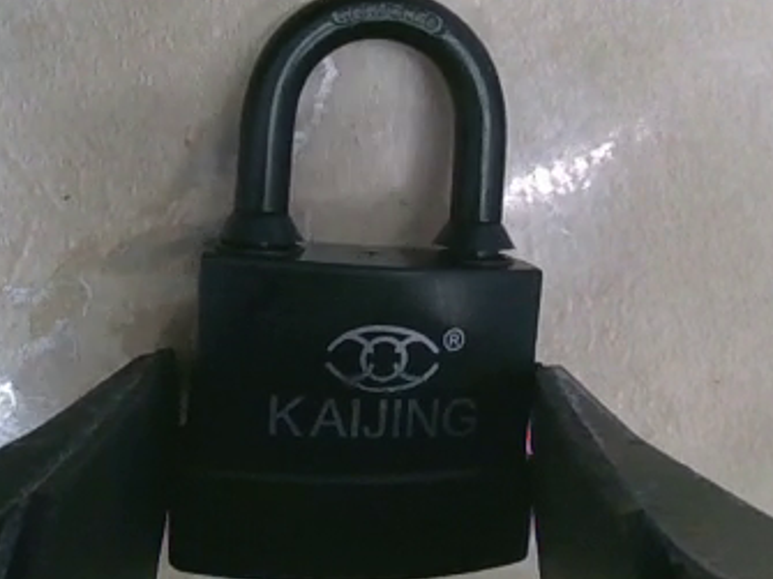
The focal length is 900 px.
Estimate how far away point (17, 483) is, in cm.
9.0
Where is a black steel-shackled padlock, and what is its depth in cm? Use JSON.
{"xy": [354, 432], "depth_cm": 13.0}
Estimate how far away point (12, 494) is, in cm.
8.7
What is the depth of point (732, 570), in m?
0.068
